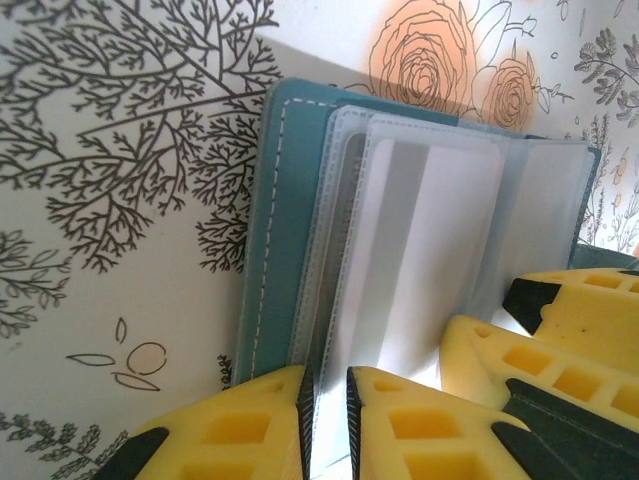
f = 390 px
depth from camera for the surface at (41, 445)
around 6.9cm
So how far away from us is the surface at (557, 103) in this picture?
around 14.2cm
depth from camera for the surface at (427, 44)
around 9.6cm
What is the distance between the surface at (41, 445) and the surface at (478, 288), measured point to point?
around 12.3cm
Say whether the surface at (270, 61) sits closer to the lens than the surface at (478, 288) does. (Y/N)
Y
What's the distance from my viewpoint to the surface at (285, 96)?
around 6.8cm
What's the depth of the surface at (290, 369) in this frame?
around 8.6cm
